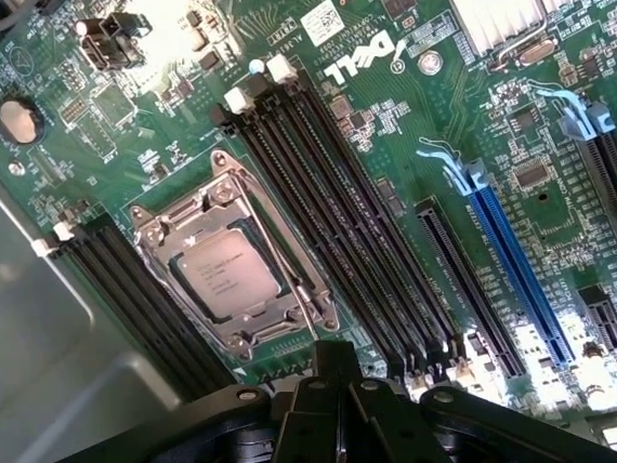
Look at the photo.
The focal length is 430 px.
1. From where the camera stands, is the cpu at 227,275 or the green motherboard at 384,132 closer?
the green motherboard
2. What's the camera's distance to the point at 533,294?
6.7 inches
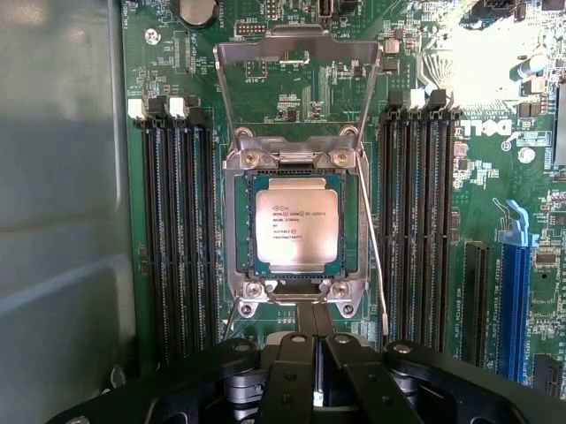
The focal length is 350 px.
3. From where the camera stands, is the point at 396,387 or the cpu cover at 292,46 closer?
the point at 396,387
4. What's the camera's distance to the grey case wall at 62,222?
5.4 inches
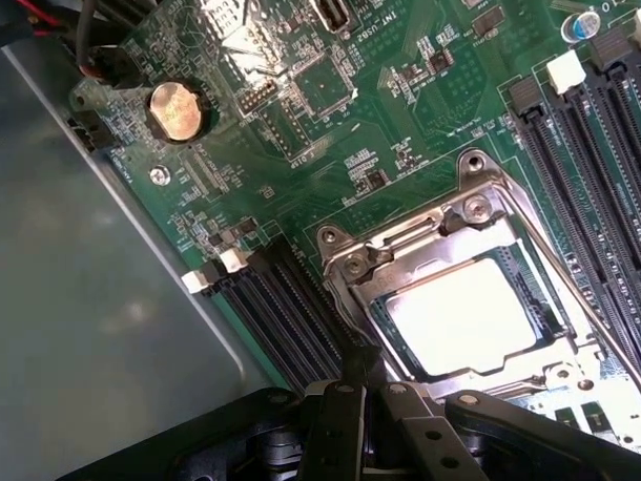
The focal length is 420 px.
5. What's the camera's distance to the coin battery at 179,109?
5.6 inches
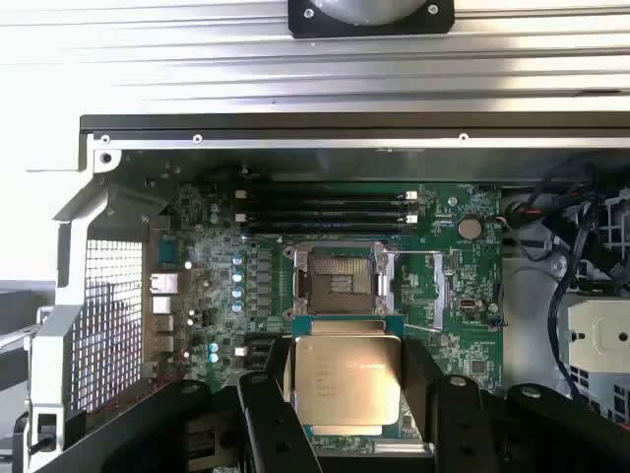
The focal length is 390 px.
6. What's the camera's distance to the cpu at 346,383?
5.3 inches
